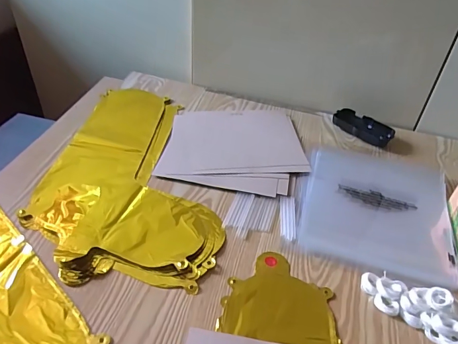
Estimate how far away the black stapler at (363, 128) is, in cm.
69.9
